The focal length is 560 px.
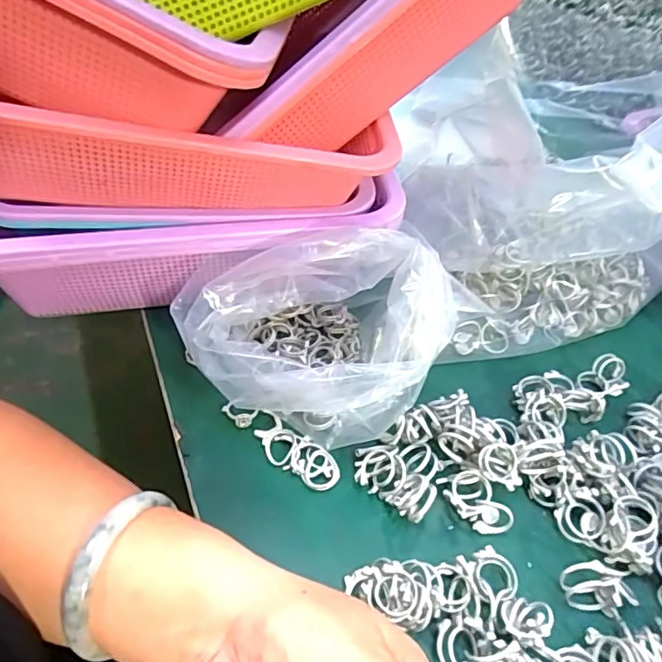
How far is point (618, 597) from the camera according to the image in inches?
11.38

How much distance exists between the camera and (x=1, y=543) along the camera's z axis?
22.8 cm

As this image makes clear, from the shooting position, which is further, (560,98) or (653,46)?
(653,46)

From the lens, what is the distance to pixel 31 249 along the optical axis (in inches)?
12.84

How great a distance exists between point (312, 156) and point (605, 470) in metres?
0.251

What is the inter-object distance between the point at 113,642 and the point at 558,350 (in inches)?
13.69

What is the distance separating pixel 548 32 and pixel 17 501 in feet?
3.015

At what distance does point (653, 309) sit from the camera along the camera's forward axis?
1.521ft

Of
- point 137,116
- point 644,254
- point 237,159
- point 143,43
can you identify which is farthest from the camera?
point 644,254

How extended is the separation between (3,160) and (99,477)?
187 millimetres

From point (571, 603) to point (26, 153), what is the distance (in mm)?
385

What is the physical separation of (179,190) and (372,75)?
13.8 centimetres

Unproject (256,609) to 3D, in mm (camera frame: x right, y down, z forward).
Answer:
(-27, 101, 202)

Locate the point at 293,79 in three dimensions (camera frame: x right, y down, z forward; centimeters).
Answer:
(-2.1, -14.0, 31.0)

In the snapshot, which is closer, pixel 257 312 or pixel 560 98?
pixel 257 312

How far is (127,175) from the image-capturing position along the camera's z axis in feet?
1.092

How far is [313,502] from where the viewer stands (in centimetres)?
32.7

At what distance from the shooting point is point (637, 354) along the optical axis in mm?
431

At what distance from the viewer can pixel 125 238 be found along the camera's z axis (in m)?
0.339

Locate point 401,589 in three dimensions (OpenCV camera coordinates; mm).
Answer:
(35, 128, 275)

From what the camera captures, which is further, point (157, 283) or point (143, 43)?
point (157, 283)

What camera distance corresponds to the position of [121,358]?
4.231 ft

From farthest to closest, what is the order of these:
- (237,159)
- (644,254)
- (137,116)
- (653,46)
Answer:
(653,46)
(644,254)
(237,159)
(137,116)
